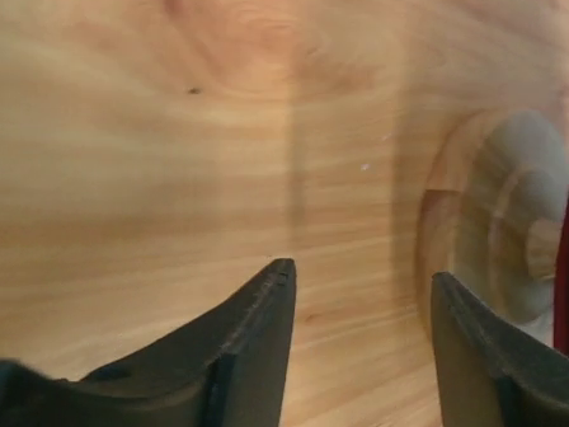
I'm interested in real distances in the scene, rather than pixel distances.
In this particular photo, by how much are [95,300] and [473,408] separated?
110 mm

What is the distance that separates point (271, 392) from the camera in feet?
0.38

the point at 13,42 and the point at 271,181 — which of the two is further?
the point at 271,181

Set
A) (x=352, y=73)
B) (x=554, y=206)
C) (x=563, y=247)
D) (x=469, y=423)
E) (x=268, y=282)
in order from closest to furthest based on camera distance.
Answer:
(x=469, y=423) < (x=268, y=282) < (x=563, y=247) < (x=352, y=73) < (x=554, y=206)

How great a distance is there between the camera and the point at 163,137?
0.554 feet

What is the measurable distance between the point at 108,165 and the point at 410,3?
158 millimetres

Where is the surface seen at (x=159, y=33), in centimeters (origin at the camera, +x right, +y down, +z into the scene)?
(-3.6, -5.2, 16.6)

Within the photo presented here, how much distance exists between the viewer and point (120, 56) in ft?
0.52

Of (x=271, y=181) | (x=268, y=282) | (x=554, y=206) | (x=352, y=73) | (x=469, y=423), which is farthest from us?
(x=554, y=206)

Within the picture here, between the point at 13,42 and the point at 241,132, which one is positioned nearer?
the point at 13,42

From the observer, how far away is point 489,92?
0.30m

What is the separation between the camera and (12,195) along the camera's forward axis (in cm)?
14.4

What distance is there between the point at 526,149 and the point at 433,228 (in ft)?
0.25

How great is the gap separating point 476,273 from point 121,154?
174 millimetres

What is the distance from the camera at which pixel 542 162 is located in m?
0.29

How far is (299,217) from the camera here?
0.679 feet

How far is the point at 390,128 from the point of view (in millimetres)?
240

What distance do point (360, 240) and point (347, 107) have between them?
5.6cm

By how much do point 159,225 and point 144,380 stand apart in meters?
0.10

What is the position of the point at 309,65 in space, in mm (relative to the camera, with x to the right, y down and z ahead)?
(10, -55, 205)

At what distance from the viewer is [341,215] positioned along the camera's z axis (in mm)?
222

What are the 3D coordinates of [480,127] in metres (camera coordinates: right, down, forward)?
(0.097, -0.043, 0.262)

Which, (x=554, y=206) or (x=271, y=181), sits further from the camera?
(x=554, y=206)
